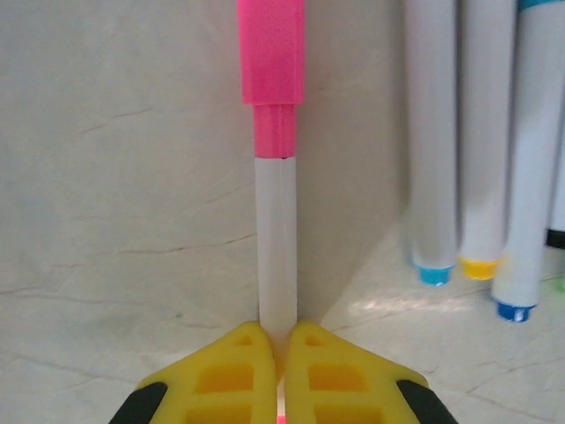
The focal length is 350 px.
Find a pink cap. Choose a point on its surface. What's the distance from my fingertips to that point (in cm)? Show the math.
Where the fingertips would meet: pixel (280, 344), depth: about 9.3 cm
Pink cap: pixel (271, 24), depth: about 6.4 cm
Forward = object depth - fingertip depth = 6.4 - 9.3 = -2.9 cm
Right of the fingertips: about -0.2 cm
Down from the fingertips: about -7.0 cm
Total distance = sqrt(forward^2 + right^2 + down^2) = sqrt((-2.9)^2 + (-0.2)^2 + (-7.0)^2) = 7.6 cm
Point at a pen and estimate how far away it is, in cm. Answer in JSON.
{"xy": [540, 52], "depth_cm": 7.0}
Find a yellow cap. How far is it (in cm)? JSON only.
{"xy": [475, 269], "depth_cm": 8.4}
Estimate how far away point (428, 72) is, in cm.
7.2
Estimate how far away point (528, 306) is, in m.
0.085
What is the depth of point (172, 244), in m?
0.089
